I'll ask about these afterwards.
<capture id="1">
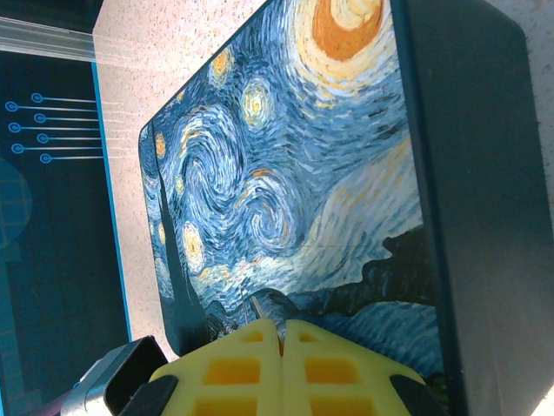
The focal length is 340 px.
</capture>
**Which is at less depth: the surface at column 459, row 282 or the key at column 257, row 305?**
The surface at column 459, row 282

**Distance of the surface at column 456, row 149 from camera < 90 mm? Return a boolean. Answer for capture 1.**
True

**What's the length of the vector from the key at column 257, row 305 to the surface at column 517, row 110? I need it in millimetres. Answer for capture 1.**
Roughly 95 mm

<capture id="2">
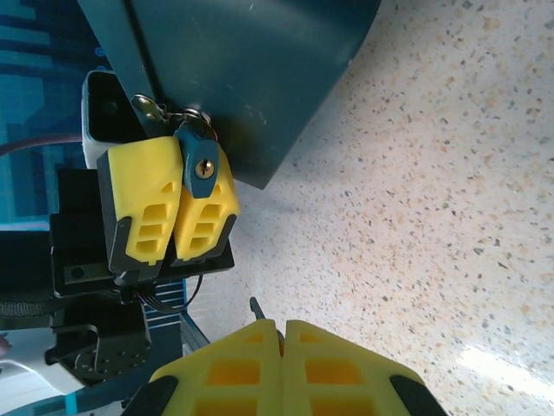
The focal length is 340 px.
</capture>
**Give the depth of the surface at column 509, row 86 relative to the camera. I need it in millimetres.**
Roughly 142 mm

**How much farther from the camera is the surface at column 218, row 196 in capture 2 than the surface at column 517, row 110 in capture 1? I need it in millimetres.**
63 mm

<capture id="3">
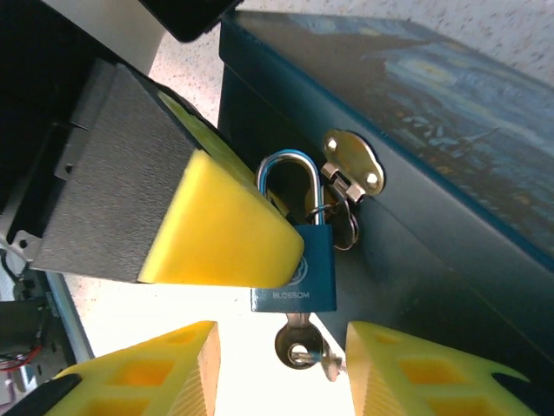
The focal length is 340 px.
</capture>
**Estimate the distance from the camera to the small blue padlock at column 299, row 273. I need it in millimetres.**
Roughly 101 mm

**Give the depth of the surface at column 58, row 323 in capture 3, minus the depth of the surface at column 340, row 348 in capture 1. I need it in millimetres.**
345 mm

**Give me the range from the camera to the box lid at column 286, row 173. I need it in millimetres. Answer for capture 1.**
Roughly 92 mm

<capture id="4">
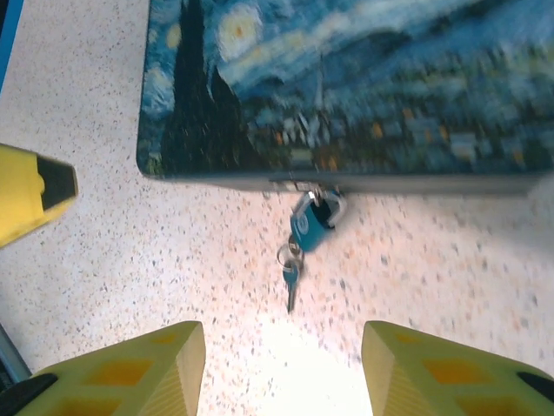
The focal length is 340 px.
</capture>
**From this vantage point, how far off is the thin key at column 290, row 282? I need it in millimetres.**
Roughly 199 mm

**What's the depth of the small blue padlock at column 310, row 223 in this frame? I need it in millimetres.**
Roughly 176 mm

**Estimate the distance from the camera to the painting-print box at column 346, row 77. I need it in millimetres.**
Roughly 113 mm

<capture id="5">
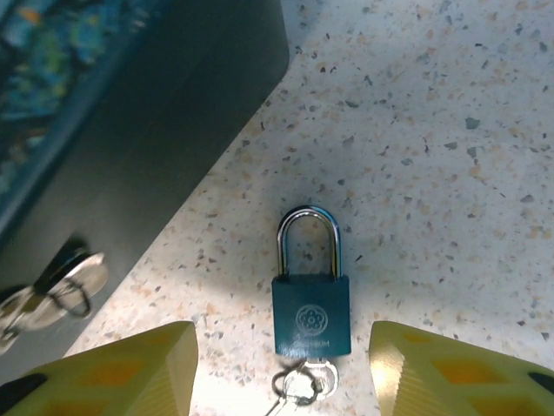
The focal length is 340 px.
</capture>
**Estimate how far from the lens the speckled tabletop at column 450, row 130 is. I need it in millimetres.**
Roughly 106 mm

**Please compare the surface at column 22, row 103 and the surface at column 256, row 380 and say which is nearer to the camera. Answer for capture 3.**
The surface at column 22, row 103

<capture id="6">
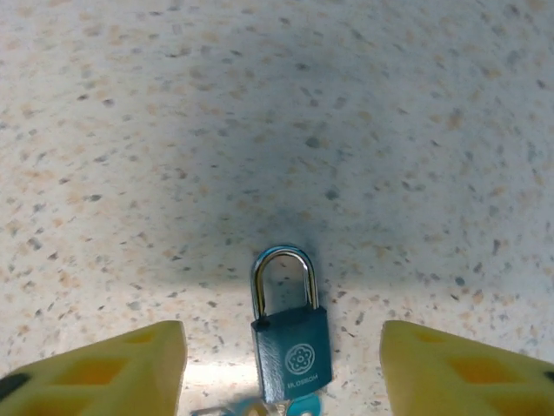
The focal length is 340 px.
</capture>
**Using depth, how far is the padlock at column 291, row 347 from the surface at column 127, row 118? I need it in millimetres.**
Roughly 89 mm

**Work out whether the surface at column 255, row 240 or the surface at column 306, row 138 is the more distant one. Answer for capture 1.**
The surface at column 255, row 240

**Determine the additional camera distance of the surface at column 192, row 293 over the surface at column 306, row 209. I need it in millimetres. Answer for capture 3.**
Roughly 198 mm

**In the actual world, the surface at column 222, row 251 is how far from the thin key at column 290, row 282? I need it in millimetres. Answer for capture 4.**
Roughly 58 mm

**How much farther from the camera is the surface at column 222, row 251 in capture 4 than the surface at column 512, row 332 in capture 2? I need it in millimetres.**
86 mm

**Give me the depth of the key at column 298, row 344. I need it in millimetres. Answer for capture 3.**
Roughly 102 mm

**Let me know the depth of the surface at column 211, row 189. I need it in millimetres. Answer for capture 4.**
Roughly 242 mm

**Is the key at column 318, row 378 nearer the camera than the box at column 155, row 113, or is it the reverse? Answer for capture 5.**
The box

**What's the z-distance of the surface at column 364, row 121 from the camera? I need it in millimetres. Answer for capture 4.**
Roughly 109 mm

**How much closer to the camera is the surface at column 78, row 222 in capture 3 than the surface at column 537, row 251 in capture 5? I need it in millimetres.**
22 mm

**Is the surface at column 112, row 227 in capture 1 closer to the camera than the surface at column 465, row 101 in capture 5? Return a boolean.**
False

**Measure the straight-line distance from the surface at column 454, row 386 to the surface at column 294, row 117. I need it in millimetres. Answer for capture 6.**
Roughly 80 mm

